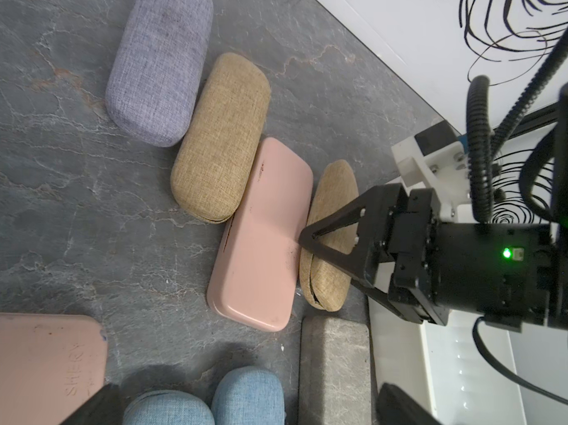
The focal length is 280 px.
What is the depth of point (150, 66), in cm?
19.8
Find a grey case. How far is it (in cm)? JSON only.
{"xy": [156, 74], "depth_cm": 19.9}
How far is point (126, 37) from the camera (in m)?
0.20
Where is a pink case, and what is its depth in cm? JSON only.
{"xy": [255, 270], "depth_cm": 22.3}
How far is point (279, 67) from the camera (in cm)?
33.9
